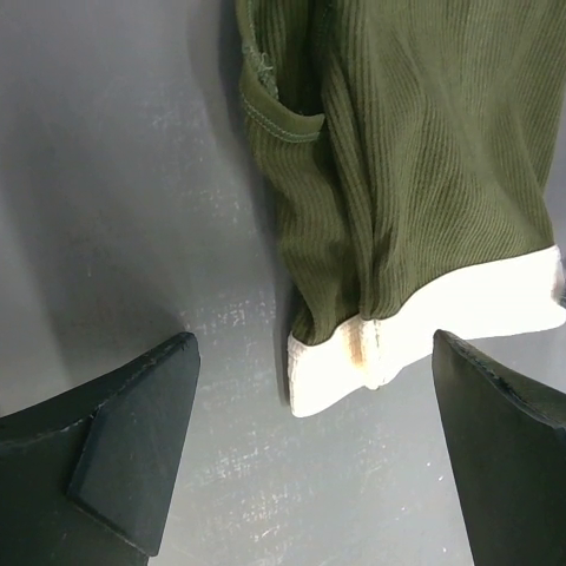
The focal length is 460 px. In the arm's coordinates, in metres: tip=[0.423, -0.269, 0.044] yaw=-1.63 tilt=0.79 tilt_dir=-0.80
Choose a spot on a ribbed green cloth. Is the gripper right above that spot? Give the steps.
Ribbed green cloth: at (402, 117)
Going straight down, the gripper lands at: (277, 319)
Error right in the picture ≈ 0.035 m
Error up in the picture ≈ 0.068 m
Picture right, in the arm's axes = (cos(yaw), sin(yaw)) = (cos(-1.63), sin(-1.63)) = (-0.059, -0.998)
Picture up, in the arm's axes = (-sin(yaw), cos(yaw)) = (0.998, -0.059)
Move = error right * picture right + error up * picture up = 0.035 * (-0.059, -0.998) + 0.068 * (0.998, -0.059) = (0.066, -0.039) m
New position = tip + move = (0.423, -0.269) + (0.066, -0.039) = (0.489, -0.308) m
Length of the move = sqrt(0.066^2 + (-0.039)^2) = 0.077 m
Lined up (within 0.02 m)? 0.077 >= 0.02, so no
